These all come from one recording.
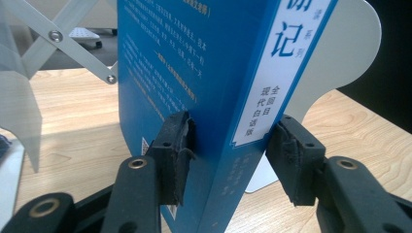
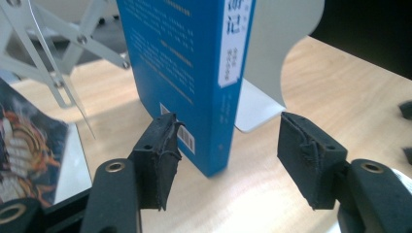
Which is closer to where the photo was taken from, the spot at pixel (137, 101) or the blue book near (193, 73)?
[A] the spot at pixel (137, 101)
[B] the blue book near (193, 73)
B
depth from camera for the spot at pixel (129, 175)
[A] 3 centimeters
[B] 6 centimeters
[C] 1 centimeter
B
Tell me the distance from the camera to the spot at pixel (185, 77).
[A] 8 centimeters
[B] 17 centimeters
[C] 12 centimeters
B
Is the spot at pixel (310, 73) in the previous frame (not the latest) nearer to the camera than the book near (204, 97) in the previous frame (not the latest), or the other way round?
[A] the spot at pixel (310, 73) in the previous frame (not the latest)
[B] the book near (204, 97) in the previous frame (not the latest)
B
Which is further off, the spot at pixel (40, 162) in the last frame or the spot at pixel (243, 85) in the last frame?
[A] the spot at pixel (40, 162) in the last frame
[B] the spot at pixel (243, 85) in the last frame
B
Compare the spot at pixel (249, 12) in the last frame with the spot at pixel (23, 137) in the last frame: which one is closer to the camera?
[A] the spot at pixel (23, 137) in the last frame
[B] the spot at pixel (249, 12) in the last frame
B
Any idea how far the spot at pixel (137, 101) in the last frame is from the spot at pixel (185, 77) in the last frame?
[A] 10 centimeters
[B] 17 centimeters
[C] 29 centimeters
B
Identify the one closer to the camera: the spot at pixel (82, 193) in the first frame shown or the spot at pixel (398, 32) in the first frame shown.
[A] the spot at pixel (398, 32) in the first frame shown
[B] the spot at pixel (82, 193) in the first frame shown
B
